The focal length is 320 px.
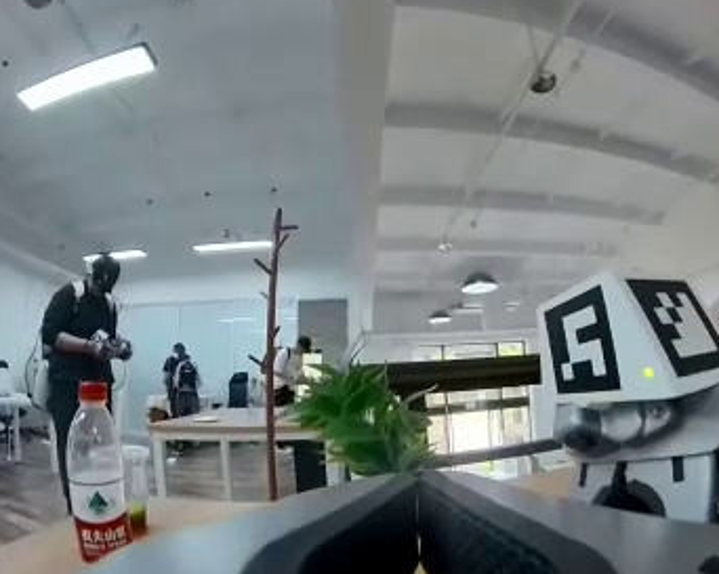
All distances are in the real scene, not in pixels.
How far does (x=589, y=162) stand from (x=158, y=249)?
7509 mm

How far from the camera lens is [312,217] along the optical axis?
225.63 inches

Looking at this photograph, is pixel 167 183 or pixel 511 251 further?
pixel 511 251

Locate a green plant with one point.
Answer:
(368, 415)

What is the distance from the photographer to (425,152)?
4.073 metres

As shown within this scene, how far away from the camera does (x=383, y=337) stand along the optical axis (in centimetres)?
692.8

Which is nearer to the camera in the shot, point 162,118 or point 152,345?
point 162,118

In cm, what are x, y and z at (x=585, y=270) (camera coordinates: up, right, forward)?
(52.1, 534.1, 639.7)

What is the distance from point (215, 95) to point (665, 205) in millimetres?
7512

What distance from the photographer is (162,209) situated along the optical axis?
204.12 inches

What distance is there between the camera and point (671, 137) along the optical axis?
2956 mm

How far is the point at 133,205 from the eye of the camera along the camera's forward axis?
497.2 cm

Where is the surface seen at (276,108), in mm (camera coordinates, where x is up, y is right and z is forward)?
(1984, -961, 3367)

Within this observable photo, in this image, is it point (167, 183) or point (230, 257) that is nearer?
point (167, 183)

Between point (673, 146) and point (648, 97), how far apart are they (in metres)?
1.306

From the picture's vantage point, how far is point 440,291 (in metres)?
7.155

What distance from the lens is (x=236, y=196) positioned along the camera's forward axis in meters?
5.019

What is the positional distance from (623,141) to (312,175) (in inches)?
175.88
